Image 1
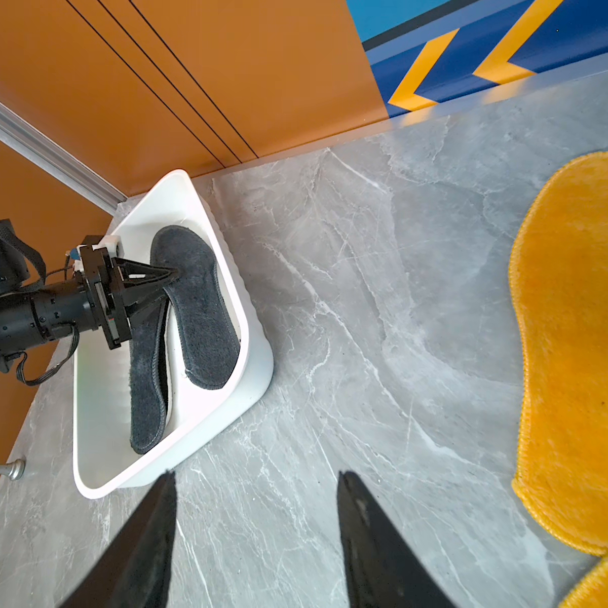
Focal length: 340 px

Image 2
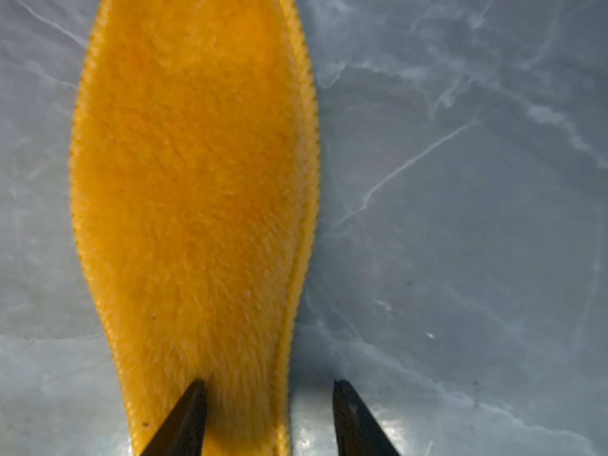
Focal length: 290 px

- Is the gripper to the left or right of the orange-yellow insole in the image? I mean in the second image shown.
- Right
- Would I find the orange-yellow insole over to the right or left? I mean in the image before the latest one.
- Right
